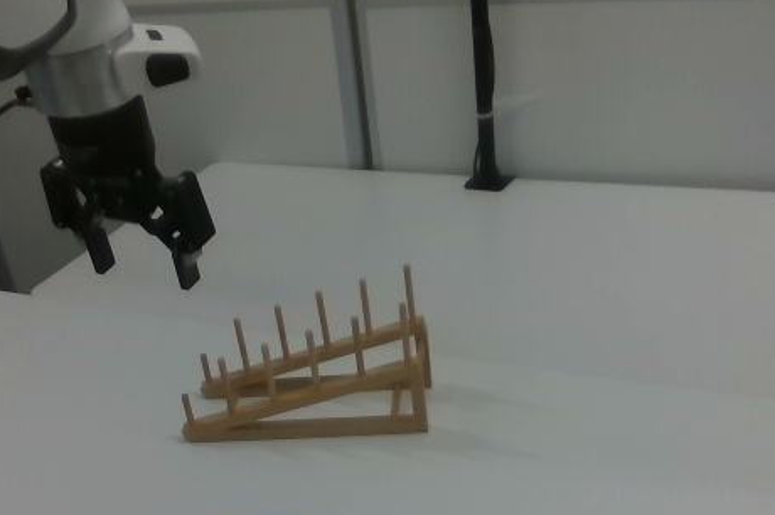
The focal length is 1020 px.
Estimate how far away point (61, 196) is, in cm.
86.9
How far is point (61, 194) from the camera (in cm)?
86.9
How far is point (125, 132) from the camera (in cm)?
78.5
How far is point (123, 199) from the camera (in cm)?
82.4
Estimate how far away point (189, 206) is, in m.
0.82
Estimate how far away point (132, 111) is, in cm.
78.5
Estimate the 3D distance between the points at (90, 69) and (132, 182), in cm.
10.4
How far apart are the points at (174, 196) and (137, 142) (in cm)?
5.0
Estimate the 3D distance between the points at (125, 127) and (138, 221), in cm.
8.2
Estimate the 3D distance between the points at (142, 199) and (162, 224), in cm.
2.6
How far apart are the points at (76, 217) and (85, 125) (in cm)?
13.1
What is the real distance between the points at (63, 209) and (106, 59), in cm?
17.2
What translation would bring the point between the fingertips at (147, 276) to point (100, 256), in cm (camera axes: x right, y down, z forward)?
-4.3, -1.8, 0.4
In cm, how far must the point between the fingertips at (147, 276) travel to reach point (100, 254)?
4.7
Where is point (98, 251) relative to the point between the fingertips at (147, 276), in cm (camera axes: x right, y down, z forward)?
-4.3, -2.2, 0.1
